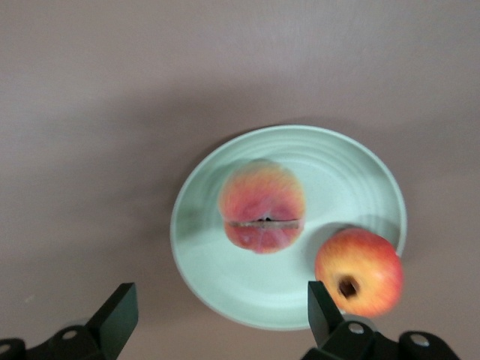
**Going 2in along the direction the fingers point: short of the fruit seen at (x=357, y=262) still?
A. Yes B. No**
A

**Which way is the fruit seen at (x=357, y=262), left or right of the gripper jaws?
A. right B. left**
A

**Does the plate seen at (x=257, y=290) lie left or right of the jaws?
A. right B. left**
A

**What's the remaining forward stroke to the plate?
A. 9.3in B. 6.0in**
B

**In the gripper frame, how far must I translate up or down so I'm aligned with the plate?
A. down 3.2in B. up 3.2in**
A

